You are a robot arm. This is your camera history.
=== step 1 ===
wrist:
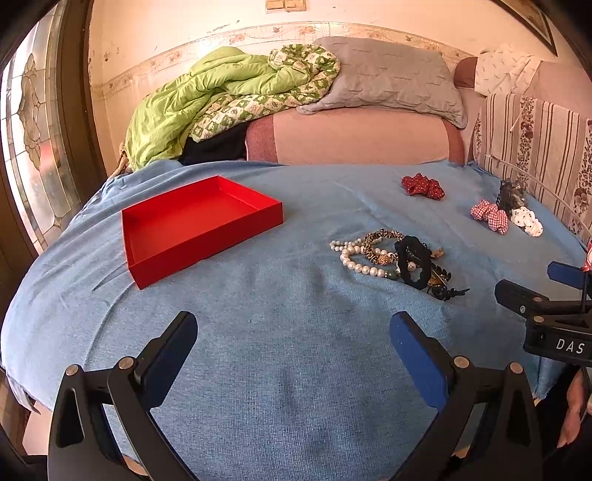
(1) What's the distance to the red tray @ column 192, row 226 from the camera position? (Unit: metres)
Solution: 0.356 m
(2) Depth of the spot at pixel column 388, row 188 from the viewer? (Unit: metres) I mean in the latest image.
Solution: 0.460 m
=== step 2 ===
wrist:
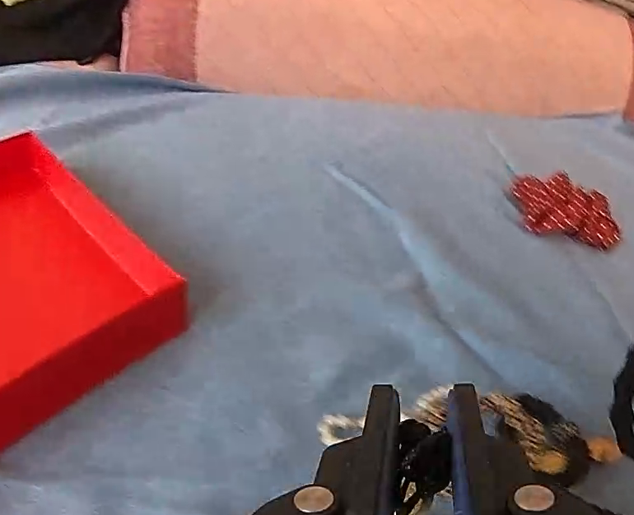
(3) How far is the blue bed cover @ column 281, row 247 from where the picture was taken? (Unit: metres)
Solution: 0.338 m
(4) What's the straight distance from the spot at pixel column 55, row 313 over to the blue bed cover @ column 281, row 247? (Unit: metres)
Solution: 0.153 m
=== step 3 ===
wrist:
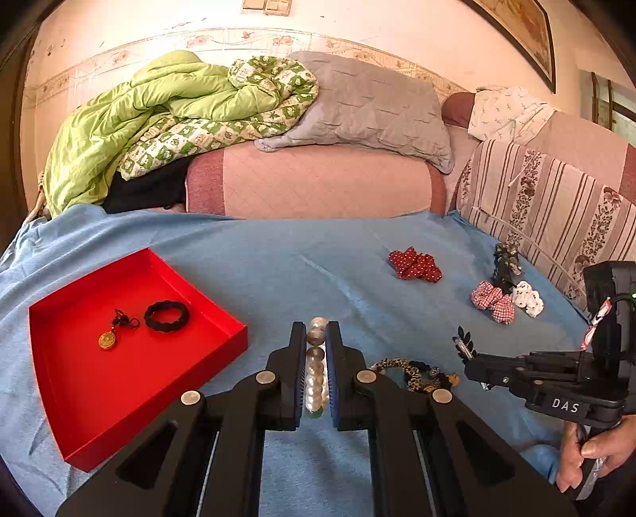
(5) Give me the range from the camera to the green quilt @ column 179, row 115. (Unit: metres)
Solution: 0.469 m
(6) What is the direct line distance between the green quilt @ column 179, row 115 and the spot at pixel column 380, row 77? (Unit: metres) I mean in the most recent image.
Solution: 0.626 m
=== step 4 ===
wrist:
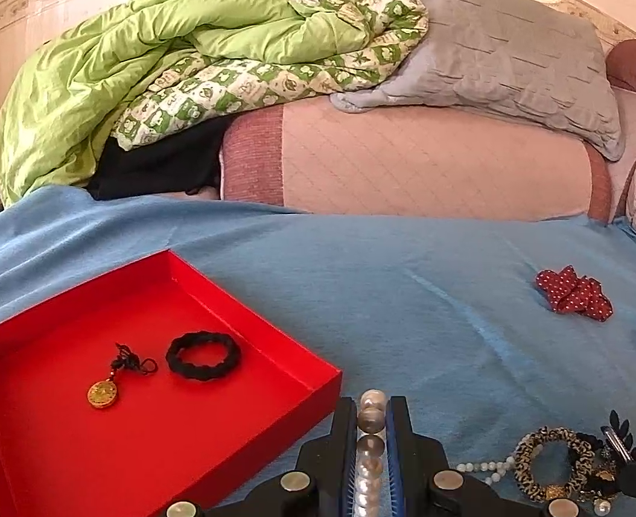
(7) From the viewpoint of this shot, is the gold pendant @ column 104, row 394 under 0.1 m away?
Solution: No
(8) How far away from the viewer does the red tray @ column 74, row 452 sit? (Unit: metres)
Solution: 0.182 m
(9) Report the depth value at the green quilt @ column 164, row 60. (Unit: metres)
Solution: 0.566 m
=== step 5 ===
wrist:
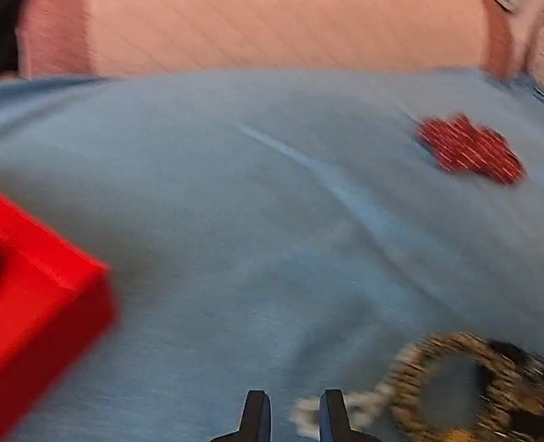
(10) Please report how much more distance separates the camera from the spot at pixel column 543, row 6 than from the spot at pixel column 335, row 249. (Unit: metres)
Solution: 0.347 m
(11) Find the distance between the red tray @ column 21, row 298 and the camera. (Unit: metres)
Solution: 0.176 m
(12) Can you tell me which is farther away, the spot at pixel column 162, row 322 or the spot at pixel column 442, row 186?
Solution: The spot at pixel column 442, row 186
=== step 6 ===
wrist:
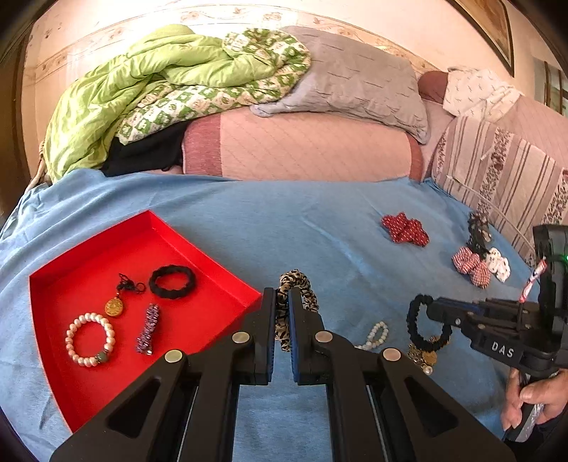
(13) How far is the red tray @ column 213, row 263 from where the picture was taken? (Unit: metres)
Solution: 0.233 m
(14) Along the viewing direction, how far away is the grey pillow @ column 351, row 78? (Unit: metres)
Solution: 0.511 m
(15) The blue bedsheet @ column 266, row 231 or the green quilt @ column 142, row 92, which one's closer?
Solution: The blue bedsheet
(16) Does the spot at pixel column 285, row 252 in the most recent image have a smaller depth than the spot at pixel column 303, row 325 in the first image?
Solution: No
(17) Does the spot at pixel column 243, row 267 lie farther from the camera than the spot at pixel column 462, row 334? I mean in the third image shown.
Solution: Yes
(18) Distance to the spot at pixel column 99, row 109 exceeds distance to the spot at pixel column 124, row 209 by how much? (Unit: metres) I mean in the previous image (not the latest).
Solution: 0.122 m
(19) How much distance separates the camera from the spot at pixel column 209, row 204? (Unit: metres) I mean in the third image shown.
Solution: 0.541 m
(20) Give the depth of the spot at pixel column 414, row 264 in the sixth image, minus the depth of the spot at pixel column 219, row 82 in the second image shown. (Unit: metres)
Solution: -0.258 m
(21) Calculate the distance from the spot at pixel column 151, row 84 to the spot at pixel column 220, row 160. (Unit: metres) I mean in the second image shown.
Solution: 0.199 m
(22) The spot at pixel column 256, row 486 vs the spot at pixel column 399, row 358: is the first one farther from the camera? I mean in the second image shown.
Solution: No
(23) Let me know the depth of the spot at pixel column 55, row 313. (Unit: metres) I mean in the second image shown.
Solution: 0.264 m
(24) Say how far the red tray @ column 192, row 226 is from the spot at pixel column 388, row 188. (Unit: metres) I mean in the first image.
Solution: 0.403 m
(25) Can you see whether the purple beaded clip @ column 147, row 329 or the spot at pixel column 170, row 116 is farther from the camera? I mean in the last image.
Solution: The spot at pixel column 170, row 116
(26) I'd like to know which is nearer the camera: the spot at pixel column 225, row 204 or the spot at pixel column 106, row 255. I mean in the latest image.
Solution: The spot at pixel column 106, row 255
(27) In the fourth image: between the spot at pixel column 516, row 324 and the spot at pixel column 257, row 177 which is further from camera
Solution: The spot at pixel column 257, row 177
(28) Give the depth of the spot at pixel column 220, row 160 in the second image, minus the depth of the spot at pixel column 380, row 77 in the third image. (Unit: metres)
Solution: -0.182 m
